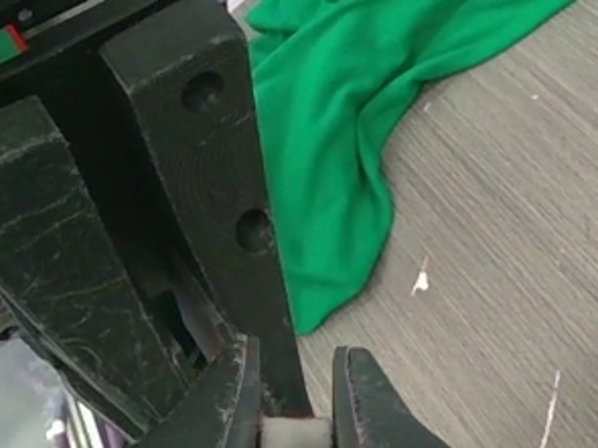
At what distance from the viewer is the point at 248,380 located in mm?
122

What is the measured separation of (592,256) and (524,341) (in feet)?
0.18

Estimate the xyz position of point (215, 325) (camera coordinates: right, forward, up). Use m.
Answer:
(-0.016, 0.169, -0.020)

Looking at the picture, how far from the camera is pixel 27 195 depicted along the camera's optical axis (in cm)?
13.6

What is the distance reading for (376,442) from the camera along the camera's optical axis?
96 millimetres

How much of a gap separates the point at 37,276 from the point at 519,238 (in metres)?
0.36

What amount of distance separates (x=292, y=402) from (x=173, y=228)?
45 mm

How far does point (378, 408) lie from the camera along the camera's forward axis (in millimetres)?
108

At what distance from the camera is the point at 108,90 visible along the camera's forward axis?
0.482ft

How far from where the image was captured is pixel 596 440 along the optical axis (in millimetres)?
395

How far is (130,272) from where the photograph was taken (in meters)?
0.16

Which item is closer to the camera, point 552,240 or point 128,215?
point 128,215

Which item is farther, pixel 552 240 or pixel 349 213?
pixel 349 213

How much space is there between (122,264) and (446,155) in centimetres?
38.8

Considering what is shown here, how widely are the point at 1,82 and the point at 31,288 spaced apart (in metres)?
0.03

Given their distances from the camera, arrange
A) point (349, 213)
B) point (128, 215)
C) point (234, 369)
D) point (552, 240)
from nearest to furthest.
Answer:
point (234, 369) < point (128, 215) < point (552, 240) < point (349, 213)

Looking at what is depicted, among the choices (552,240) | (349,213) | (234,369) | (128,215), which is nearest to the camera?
(234,369)

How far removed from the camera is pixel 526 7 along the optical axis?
53.3 cm

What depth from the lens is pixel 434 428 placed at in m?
0.44

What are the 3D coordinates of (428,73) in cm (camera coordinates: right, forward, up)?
(8.0, 54.0, 9.1)

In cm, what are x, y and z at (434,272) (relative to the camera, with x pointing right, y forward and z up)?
(7.6, 48.6, -2.7)
